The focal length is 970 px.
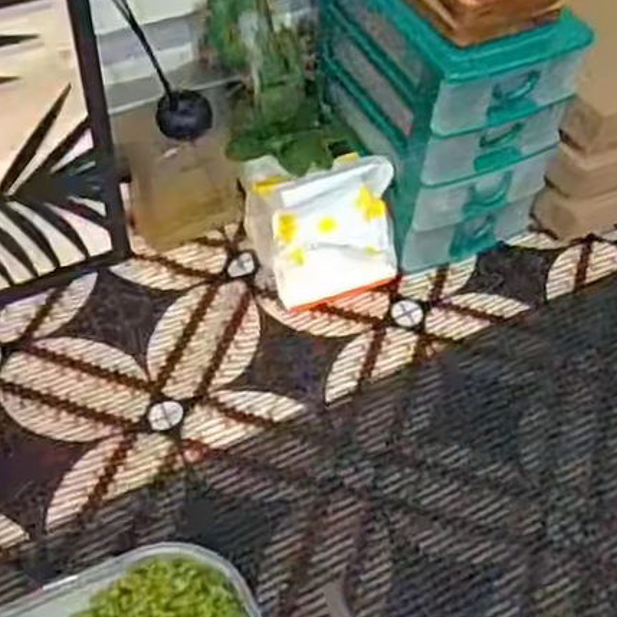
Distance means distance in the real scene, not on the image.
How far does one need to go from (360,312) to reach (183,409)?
168mm

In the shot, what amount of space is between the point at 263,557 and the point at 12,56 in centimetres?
38.1

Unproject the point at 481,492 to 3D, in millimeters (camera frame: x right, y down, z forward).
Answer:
(121, 128, 685)

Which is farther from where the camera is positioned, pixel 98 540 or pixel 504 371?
pixel 504 371

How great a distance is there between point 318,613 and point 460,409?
0.192m

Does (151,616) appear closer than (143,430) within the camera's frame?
Yes

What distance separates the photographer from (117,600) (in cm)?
57.4

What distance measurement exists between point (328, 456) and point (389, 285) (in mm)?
172

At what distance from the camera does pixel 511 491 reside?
0.687m

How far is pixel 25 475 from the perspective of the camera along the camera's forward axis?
2.228 feet

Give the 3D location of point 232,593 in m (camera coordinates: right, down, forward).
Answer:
(-0.044, 0.164, 0.573)

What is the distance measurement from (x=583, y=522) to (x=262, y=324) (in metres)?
0.282

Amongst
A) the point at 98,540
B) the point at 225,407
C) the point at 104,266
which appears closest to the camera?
the point at 98,540

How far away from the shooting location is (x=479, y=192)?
0.775 metres

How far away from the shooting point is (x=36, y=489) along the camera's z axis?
2.205 feet

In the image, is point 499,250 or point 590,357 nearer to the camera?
point 590,357

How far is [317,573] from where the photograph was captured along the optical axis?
2.108 feet

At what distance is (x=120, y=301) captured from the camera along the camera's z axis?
78.6 cm

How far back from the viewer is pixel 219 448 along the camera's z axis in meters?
0.697

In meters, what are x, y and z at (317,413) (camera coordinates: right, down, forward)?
(0.007, 0.077, 0.723)

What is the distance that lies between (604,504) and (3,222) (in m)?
0.486

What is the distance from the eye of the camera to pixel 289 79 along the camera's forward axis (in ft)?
2.623

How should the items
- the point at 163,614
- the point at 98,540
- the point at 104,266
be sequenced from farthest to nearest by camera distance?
the point at 104,266, the point at 98,540, the point at 163,614
